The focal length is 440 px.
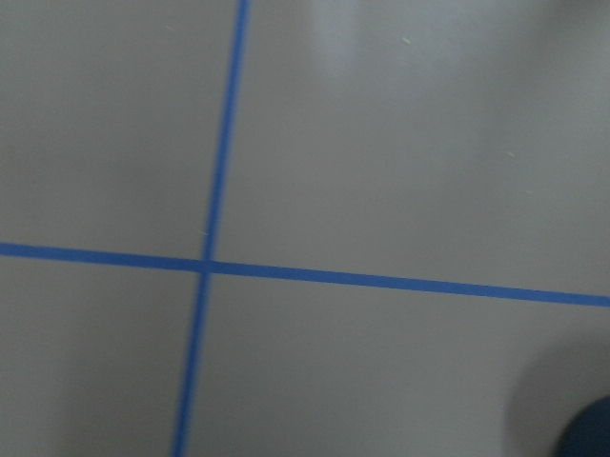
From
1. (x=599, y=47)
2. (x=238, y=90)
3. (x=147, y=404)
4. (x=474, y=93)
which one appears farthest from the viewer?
(x=599, y=47)

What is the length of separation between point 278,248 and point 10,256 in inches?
8.29

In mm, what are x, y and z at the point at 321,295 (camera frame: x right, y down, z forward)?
(14, 56, 380)

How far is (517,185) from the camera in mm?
419

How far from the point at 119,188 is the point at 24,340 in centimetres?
13.8

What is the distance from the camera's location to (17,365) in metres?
0.34

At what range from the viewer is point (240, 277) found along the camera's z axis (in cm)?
37.1

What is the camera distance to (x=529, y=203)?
41.9 centimetres

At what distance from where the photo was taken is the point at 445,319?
0.40 metres

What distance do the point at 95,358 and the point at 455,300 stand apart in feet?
1.00

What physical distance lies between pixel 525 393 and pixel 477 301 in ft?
0.31

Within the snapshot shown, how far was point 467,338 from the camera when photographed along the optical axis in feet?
1.30

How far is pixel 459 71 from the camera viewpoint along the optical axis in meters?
0.42

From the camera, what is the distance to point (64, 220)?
1.162ft

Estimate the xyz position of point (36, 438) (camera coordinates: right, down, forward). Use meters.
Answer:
(-0.205, 0.159, 0.335)

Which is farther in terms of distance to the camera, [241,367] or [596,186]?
[596,186]

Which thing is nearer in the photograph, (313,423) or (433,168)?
(313,423)

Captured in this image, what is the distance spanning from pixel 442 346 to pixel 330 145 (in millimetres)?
205

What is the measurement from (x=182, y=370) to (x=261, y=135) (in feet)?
0.68

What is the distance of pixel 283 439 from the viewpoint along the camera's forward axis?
36.3cm

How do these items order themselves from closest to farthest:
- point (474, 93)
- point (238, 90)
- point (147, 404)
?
1. point (147, 404)
2. point (238, 90)
3. point (474, 93)

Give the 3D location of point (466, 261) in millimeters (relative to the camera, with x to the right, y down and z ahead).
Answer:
(147, 28, 404)
